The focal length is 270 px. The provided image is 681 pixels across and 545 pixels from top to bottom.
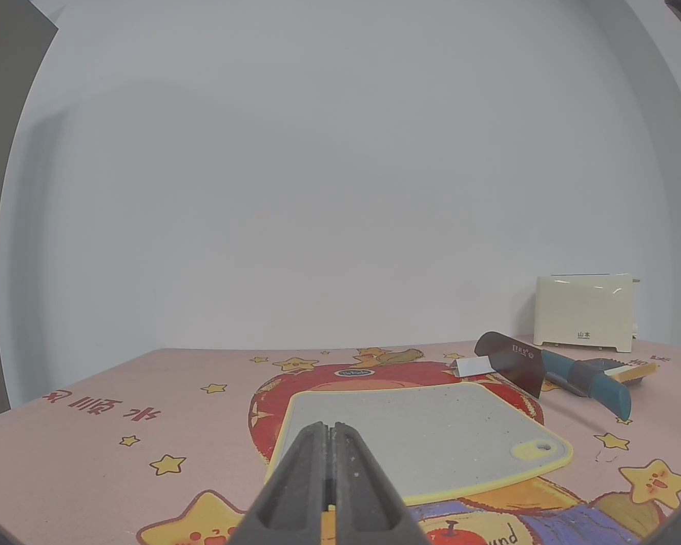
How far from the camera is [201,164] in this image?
1.940 ft

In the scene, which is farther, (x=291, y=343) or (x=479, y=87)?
(x=479, y=87)

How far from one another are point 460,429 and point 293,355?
37.8cm

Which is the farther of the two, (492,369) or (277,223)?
(277,223)

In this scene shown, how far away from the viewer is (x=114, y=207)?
1.850 ft

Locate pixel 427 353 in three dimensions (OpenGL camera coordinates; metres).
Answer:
(0.183, -0.166, -0.529)

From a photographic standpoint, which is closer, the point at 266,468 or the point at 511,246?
the point at 266,468

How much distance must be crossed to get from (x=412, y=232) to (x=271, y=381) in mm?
457

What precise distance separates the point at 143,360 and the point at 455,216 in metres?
0.791

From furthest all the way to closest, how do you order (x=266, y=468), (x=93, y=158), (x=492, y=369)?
(x=93, y=158) > (x=492, y=369) > (x=266, y=468)

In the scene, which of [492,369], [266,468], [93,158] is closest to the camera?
[266,468]

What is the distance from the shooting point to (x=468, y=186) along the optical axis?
0.651 metres

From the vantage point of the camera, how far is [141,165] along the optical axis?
0.575 metres

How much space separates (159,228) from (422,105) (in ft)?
2.453

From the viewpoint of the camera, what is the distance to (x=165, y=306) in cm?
56.9

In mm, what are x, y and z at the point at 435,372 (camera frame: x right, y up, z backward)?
(159, -163, -411)

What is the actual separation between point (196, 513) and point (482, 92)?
1.012 m

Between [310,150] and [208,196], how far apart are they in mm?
269

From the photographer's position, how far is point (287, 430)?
0.236 m

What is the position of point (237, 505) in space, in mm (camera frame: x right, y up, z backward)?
(-68, -156, -132)

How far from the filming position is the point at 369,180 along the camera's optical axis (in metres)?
0.629

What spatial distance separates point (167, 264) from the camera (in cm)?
57.4

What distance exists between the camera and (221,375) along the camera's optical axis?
39.6 cm
